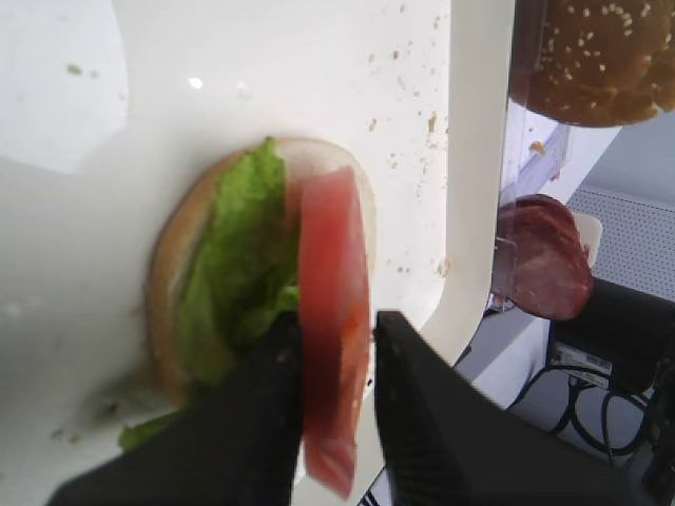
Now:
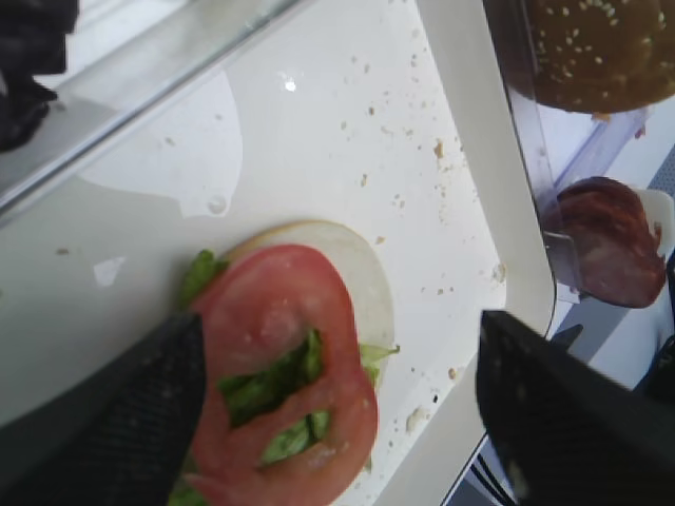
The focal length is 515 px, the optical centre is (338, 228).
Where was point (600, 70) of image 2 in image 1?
[599, 78]
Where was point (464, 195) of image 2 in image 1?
[438, 178]
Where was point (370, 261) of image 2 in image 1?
[369, 209]
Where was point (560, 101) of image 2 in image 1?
[547, 105]
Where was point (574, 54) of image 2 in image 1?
[581, 57]
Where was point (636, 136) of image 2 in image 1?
[551, 179]
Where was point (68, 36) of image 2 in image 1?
out of view
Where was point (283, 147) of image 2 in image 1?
[318, 54]
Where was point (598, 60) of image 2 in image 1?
[601, 68]
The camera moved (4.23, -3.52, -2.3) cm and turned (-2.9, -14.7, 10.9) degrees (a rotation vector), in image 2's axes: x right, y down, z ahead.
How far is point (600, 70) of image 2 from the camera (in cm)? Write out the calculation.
In image 1: (599, 78)
Lens distortion: small
Without the rotation = (599, 78) rotated by (2.9, 14.7, -10.9) degrees = (756, -52)
Shift in x = 756 - 600 = 156 px
Pixels from centre = 756 - 338 = 418 px
Depth = (focal length * move right - pixels from centre * move ahead) / shift = (515 * 4.23 - 418 * (-2.3)) / 156 = (2178.45 - (-961.4)) / 156 = 3139.85 / 156 = 20.1 cm
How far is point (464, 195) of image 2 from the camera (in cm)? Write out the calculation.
In image 1: (438, 178)
Lens distortion: small
Without the rotation = (438, 178) rotated by (2.9, 14.7, -10.9) degrees = (571, 113)
Shift in x = 571 - 464 = 107 px
Pixels from centre = 571 - 338 = 233 px
Depth = (focal length * move right - pixels from centre * move ahead) / shift = (515 * 4.23 - 233 * (-2.3)) / 107 = (2178.45 - (-535.9)) / 107 = 2714.35 / 107 = 25.4 cm
